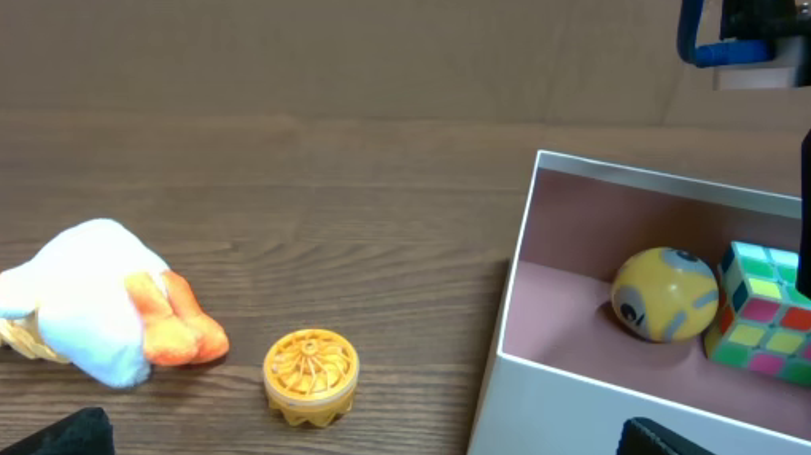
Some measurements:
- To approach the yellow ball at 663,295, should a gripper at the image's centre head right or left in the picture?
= right
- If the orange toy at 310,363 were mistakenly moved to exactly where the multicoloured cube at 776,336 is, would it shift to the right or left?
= right
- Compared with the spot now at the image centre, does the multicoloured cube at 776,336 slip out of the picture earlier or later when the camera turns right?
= later
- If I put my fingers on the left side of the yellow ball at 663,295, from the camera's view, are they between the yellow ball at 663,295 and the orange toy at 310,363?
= yes
